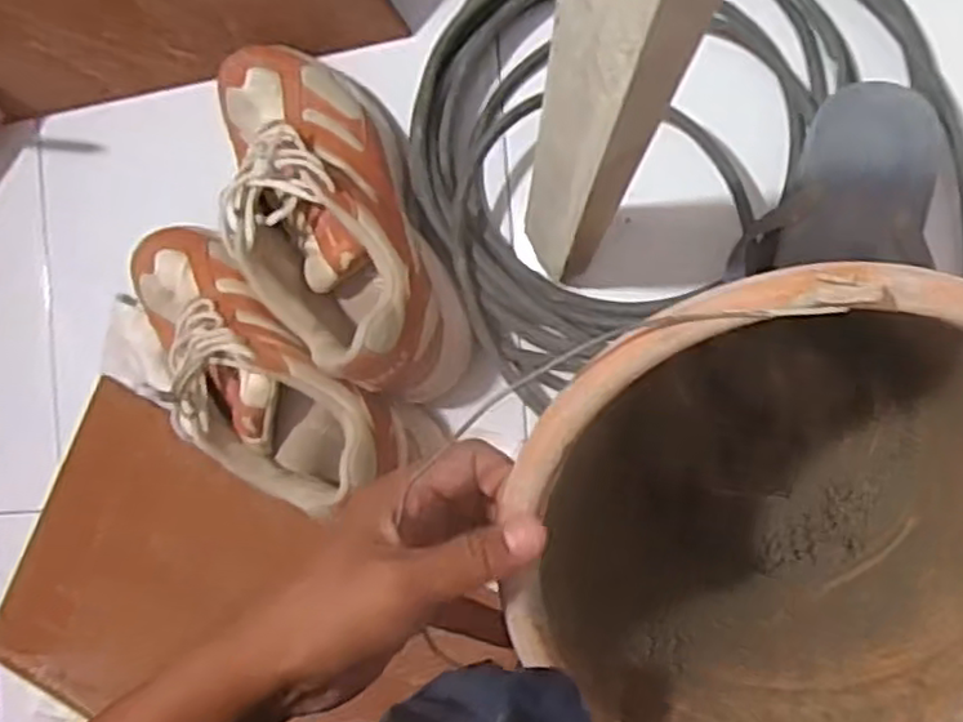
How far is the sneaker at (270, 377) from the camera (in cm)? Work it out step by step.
Edge pixels: (137, 243), (402, 466)
Physical size parallel to the image plane ≈ 24.2 cm
Size in the image = sqrt((402 - 137)^2 + (466 - 243)^2) = 346 px
Focal length ≈ 830 px
Distance from the camera = focal length * physical size / size in the image = 830 * 24.2 / 346 = 58.1 cm
